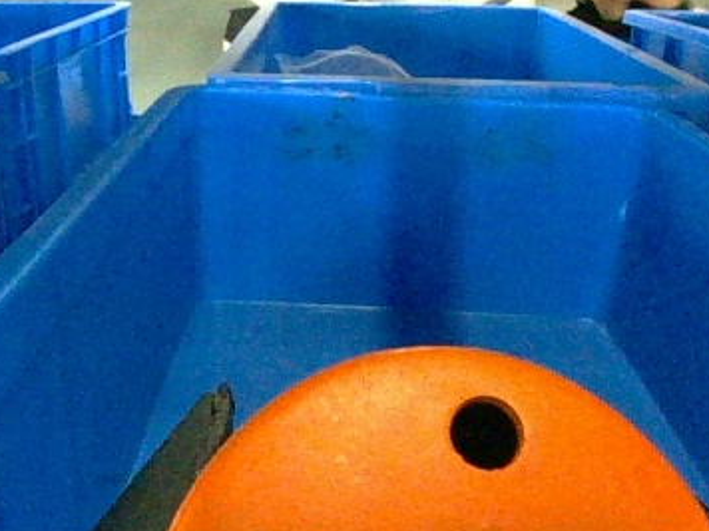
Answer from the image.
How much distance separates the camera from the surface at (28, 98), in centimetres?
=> Approximately 65.5 centimetres.
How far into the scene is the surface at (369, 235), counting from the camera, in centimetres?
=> Approximately 55.7 centimetres.
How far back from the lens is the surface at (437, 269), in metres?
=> Approximately 0.569 metres.
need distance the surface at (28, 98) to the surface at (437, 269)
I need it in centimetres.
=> Approximately 37.2 centimetres.
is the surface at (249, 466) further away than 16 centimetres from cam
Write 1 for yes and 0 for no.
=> 0
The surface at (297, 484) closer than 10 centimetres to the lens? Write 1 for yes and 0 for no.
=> 1
